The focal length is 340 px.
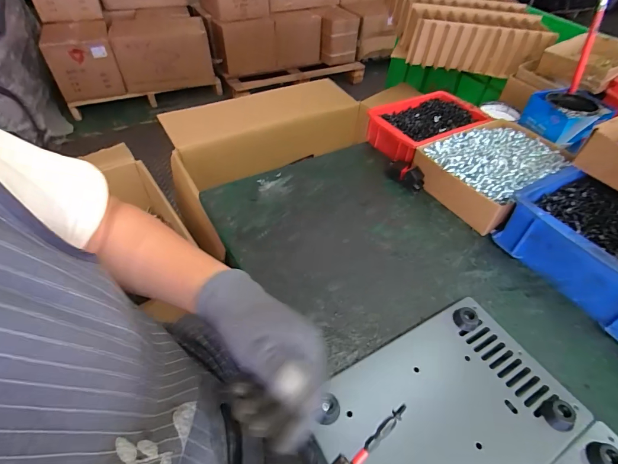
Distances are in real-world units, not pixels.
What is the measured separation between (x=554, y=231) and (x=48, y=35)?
2816 mm

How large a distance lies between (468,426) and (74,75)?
241.1 centimetres

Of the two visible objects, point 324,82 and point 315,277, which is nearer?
point 315,277

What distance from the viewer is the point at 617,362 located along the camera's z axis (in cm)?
36.1

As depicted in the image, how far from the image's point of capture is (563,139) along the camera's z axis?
0.547 metres

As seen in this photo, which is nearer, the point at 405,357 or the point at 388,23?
the point at 405,357

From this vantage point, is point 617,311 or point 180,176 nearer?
point 617,311

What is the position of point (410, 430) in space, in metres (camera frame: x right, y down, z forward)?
(0.089, 0.174, 0.297)

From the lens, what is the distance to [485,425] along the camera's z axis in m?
0.303

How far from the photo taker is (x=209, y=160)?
2.812ft

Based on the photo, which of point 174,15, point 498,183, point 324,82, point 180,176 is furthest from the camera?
point 174,15

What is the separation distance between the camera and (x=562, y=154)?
540 millimetres

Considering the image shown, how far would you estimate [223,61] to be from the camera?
2244mm

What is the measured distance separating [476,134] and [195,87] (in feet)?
6.885

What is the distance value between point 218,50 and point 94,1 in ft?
2.420

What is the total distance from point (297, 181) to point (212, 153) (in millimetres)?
395

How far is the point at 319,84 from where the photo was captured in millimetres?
1038

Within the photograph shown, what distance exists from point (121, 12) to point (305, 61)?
1209mm

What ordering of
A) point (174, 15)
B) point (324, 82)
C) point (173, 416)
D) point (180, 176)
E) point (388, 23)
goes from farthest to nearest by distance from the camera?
point (388, 23)
point (174, 15)
point (324, 82)
point (180, 176)
point (173, 416)

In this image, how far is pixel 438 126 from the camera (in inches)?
24.25

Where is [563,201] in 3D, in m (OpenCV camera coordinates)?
(0.337, -0.040, 0.450)

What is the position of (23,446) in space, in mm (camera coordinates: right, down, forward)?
(-143, 108, 171)

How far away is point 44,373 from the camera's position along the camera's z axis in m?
0.191
